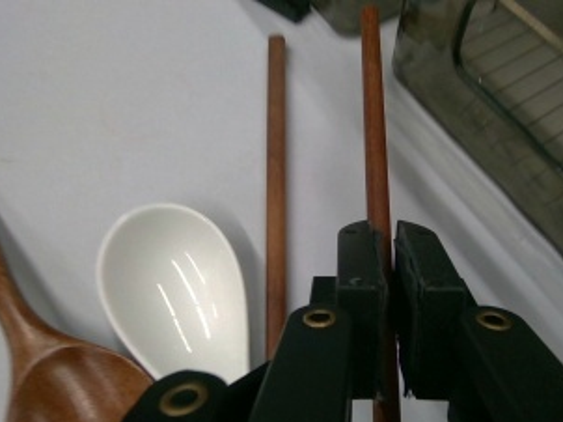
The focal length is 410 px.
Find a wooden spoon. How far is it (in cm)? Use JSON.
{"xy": [77, 385], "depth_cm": 11.9}
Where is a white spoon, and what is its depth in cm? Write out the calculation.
Pixel: (168, 273)
Edge pixels: (99, 293), (245, 293)
Size in pixels = 245 - 99 = 146 px
Real size ≈ 4.4 cm
Depth = focal length · real size / size in pixels = 410 · 4.4 / 146 = 12.4 cm
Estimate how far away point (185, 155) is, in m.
0.165
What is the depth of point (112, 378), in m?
0.120
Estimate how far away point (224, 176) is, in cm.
16.1
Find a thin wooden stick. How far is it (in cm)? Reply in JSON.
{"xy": [274, 101], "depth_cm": 17.3}
